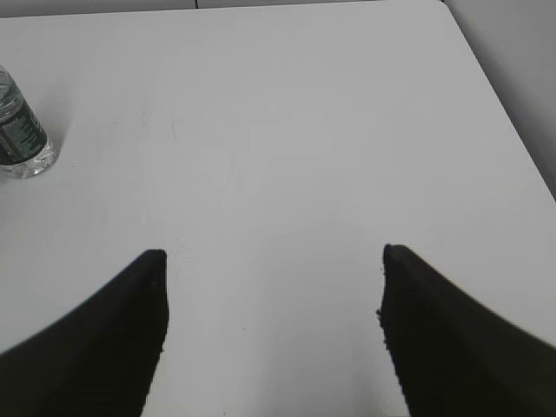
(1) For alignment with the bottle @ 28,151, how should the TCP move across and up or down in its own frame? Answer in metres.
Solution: 0.238 m left, then 0.065 m down
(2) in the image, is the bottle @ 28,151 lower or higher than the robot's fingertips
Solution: higher
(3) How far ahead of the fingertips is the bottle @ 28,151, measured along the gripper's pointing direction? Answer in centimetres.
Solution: 30.8 cm
